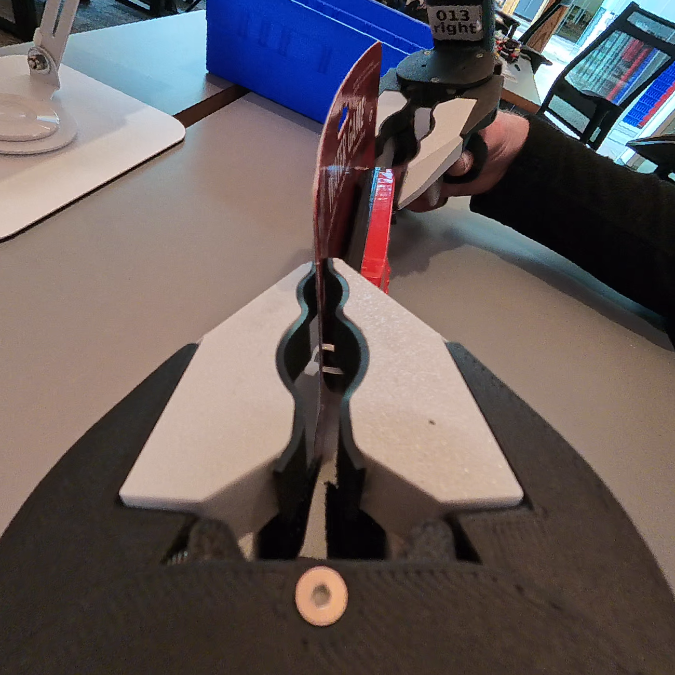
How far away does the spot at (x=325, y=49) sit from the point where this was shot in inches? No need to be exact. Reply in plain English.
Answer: The z-distance from the camera to the spot at (x=325, y=49) is 16 inches.
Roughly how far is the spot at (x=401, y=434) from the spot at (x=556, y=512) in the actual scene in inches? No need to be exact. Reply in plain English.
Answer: The direct distance between the spot at (x=401, y=434) and the spot at (x=556, y=512) works out to 1 inch.
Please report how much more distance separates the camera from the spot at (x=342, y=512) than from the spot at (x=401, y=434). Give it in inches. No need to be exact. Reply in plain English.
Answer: The spot at (x=342, y=512) sits deeper in the scene than the spot at (x=401, y=434), by 5 inches.
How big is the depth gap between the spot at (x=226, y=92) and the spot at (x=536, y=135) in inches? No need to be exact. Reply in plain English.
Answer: The camera's distance to the spot at (x=226, y=92) is greater than its distance to the spot at (x=536, y=135) by 3 inches.
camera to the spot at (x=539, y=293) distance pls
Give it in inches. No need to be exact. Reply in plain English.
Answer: The distance from the camera to the spot at (x=539, y=293) is 15 inches.
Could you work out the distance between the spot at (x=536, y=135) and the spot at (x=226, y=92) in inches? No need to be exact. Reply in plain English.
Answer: distance from the spot at (x=536, y=135) to the spot at (x=226, y=92) is roughly 13 inches
